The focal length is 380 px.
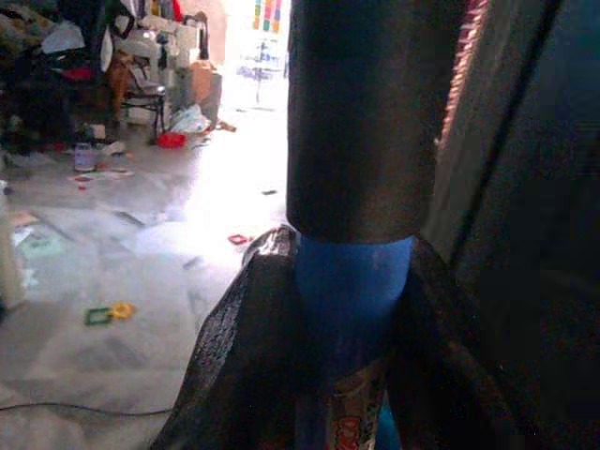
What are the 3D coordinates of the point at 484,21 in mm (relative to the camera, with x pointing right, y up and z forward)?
(259, 283, 543)

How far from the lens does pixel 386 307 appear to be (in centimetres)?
6.7

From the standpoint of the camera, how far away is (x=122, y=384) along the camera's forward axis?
995 mm

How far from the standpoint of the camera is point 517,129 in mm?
606

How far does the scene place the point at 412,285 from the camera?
2.77 inches

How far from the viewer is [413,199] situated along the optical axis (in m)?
0.060

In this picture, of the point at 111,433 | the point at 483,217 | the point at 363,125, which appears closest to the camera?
the point at 363,125

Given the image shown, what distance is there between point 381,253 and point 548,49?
65.5 cm

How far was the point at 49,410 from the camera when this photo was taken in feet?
2.963

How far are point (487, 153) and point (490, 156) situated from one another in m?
0.010

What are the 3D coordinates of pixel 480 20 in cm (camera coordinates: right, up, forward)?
(25.5, 28.6, 54.6)

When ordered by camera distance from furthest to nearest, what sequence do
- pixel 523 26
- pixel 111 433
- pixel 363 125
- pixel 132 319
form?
pixel 132 319 → pixel 111 433 → pixel 523 26 → pixel 363 125

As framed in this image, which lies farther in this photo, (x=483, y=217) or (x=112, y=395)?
(x=112, y=395)

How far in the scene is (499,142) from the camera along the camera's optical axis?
24.18 inches

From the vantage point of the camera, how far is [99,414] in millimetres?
910

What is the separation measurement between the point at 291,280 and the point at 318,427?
32 millimetres

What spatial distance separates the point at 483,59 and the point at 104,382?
43.47 inches

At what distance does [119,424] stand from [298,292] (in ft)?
3.415

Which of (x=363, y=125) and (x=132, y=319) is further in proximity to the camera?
(x=132, y=319)

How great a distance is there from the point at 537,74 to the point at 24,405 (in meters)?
1.242

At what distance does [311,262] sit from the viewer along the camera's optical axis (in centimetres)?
6.5

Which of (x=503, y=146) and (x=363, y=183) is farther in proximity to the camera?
(x=503, y=146)

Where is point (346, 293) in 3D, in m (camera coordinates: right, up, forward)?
(0.008, -0.012, 0.064)
